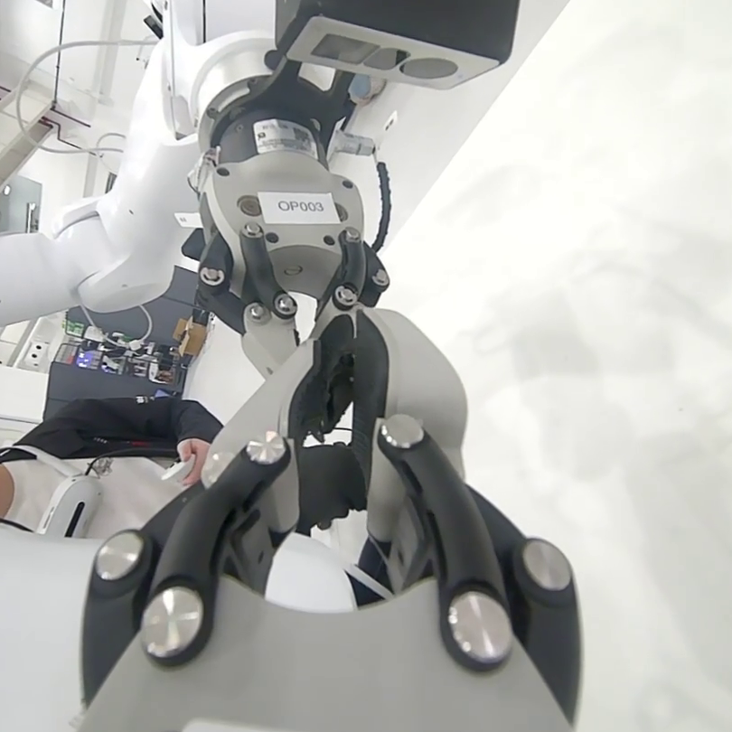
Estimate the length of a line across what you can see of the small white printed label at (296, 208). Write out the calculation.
True size ≈ 3.4 cm
Endpoints: (261, 208), (334, 208)
Apparent size = 334 - 261 = 73 px
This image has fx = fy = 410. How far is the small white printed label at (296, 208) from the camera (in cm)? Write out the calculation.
Distance from the camera = focal length * true size / apparent size = 410 * 3.4 / 73 = 19.1 cm
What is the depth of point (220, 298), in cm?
16.2
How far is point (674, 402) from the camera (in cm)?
24.3
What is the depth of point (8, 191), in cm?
502.8
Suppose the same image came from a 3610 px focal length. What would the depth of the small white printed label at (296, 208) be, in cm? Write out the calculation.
Distance from the camera = focal length * true size / apparent size = 3610 * 3.4 / 73 = 168.1 cm
